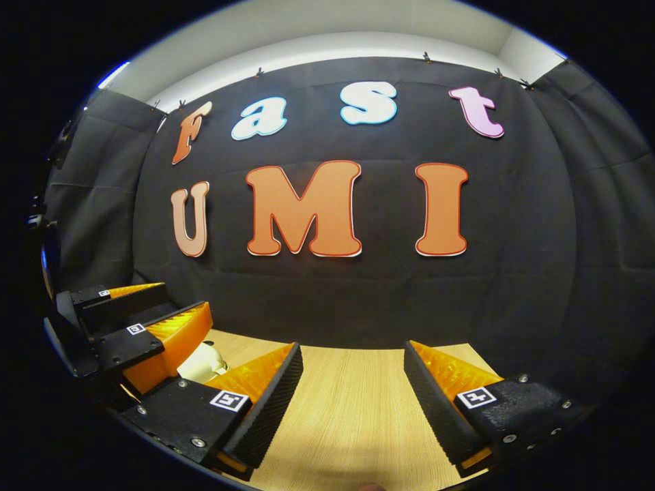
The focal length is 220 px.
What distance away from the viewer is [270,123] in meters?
0.650

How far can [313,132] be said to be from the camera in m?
0.617

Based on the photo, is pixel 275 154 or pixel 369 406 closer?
pixel 369 406

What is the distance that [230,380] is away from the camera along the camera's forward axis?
0.089 meters

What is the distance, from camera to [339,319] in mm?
678

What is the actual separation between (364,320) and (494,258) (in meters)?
0.477

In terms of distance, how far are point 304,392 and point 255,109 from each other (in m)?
1.077

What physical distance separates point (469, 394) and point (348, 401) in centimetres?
50.8

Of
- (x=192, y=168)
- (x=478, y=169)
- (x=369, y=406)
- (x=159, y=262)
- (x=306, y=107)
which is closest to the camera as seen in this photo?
(x=369, y=406)

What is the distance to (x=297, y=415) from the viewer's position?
353 mm

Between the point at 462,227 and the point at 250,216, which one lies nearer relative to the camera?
the point at 462,227

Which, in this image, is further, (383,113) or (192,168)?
(192,168)

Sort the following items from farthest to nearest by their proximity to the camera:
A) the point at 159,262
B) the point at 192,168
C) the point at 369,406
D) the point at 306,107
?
the point at 159,262 → the point at 192,168 → the point at 306,107 → the point at 369,406

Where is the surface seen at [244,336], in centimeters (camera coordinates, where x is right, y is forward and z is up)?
(-35.1, 79.1, -42.0)

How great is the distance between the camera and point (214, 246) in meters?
0.735

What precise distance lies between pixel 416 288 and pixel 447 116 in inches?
25.25

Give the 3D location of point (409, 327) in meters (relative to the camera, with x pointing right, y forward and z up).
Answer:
(0.260, 0.631, -0.303)

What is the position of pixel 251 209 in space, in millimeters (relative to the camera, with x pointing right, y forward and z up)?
(-250, 683, 136)

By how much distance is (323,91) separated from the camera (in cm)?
59.7

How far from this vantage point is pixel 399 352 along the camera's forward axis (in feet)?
2.084

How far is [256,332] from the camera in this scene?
770mm

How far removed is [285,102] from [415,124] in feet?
1.538

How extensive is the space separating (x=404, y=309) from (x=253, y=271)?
51.4cm
